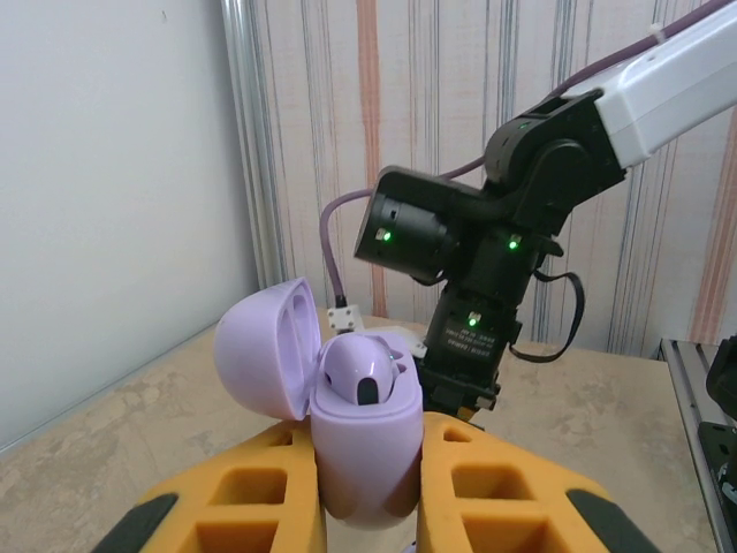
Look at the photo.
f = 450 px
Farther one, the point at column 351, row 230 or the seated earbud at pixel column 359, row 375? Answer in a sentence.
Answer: Of the point at column 351, row 230 and the seated earbud at pixel column 359, row 375, the one with the larger depth is the point at column 351, row 230.
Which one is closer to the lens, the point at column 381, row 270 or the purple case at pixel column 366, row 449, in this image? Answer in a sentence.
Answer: Between the point at column 381, row 270 and the purple case at pixel column 366, row 449, the one more in the foreground is the purple case at pixel column 366, row 449.
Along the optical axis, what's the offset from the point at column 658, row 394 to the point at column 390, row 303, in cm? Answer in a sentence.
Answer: Measured from the camera, the point at column 390, row 303 sits behind the point at column 658, row 394 by 31.8 centimeters.
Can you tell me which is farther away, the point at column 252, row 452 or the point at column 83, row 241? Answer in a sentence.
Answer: Between the point at column 252, row 452 and the point at column 83, row 241, the greater distance from the camera belongs to the point at column 83, row 241.
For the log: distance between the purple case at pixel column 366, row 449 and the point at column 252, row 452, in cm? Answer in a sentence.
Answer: The purple case at pixel column 366, row 449 and the point at column 252, row 452 sit about 1.9 centimeters from each other.
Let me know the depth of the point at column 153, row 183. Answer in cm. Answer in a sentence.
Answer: The point at column 153, row 183 has a depth from the camera of 76.8 centimeters.
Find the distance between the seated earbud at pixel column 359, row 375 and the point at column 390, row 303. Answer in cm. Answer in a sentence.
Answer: As the crow flies, the seated earbud at pixel column 359, row 375 to the point at column 390, row 303 is 80.3 centimeters.
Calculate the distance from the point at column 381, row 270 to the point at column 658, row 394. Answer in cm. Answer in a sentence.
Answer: A string stretched from the point at column 381, row 270 to the point at column 658, row 394 would measure 48.0 centimeters.
